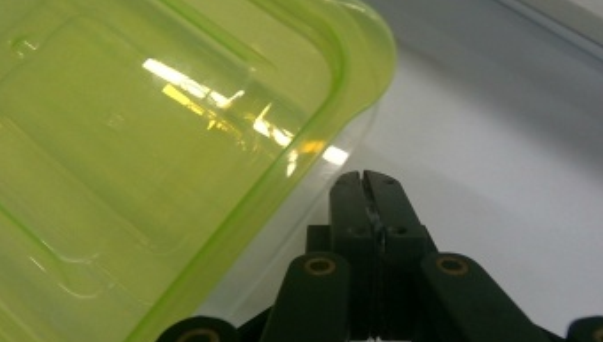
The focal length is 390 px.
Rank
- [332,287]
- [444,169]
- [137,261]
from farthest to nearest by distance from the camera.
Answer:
1. [444,169]
2. [137,261]
3. [332,287]

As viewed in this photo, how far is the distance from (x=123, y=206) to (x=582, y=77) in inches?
6.59

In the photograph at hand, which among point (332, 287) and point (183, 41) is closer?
point (332, 287)

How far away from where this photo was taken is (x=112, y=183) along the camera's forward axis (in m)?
0.122

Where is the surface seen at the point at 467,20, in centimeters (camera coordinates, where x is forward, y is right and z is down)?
(14.9, 6.6, -6.0)

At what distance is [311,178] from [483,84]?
0.257ft

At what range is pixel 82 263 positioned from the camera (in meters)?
0.114

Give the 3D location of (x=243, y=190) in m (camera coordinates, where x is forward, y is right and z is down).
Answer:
(0.117, -0.017, 0.006)

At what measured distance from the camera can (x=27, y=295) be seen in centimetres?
11.2

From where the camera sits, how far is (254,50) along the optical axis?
0.448ft

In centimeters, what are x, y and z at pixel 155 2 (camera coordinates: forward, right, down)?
(15.8, -5.7, -6.6)

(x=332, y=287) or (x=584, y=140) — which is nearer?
(x=332, y=287)

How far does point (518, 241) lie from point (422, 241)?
0.235ft

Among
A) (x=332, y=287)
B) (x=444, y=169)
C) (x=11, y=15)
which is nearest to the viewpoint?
(x=332, y=287)

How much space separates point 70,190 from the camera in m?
0.122

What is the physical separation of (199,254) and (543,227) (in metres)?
0.112

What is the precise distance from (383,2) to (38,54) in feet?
0.443

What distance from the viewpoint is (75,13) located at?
0.523ft

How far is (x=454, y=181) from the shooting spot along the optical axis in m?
0.132

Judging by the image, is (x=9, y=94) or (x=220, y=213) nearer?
(x=220, y=213)

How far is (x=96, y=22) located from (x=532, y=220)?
178mm

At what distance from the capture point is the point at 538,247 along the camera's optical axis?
124 mm

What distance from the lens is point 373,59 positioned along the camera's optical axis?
143mm
